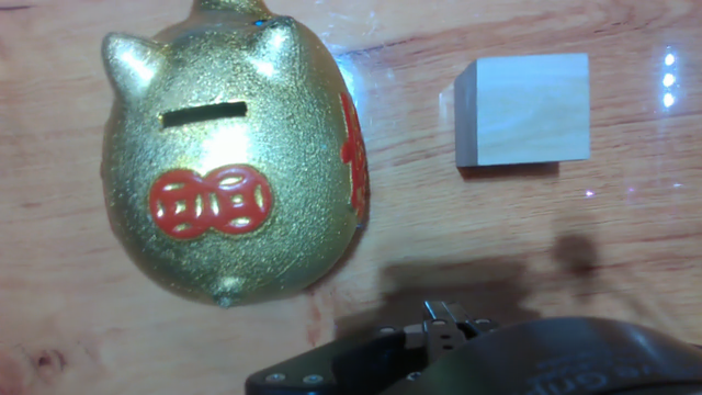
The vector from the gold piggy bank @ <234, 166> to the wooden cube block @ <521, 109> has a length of 6.2 inches.
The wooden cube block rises 2.4 inches from the work surface.
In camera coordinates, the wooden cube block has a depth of 10.5 inches.
